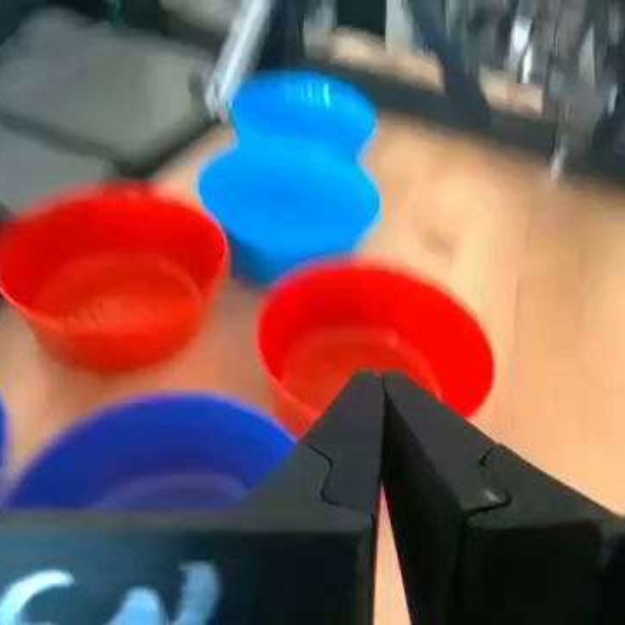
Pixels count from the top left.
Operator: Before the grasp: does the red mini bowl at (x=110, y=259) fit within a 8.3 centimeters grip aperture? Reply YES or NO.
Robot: NO
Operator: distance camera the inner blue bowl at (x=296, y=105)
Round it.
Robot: 42 centimeters
